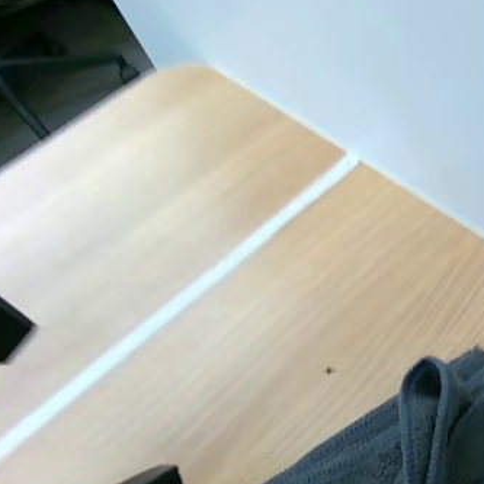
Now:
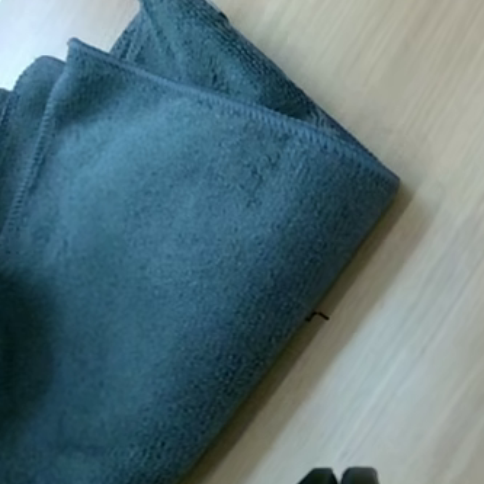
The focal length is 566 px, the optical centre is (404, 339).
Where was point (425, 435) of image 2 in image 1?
out of view
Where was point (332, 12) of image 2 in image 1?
out of view
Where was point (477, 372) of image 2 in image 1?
out of view
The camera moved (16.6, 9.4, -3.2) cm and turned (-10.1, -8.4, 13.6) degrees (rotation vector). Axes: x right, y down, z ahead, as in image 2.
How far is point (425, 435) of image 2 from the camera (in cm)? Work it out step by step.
Match in image 1: out of view, so can't triangulate
Estimated depth ≈ 17.7 cm
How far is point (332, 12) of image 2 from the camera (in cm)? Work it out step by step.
Match in image 1: out of view, so can't triangulate
Estimated depth ≈ 23.4 cm
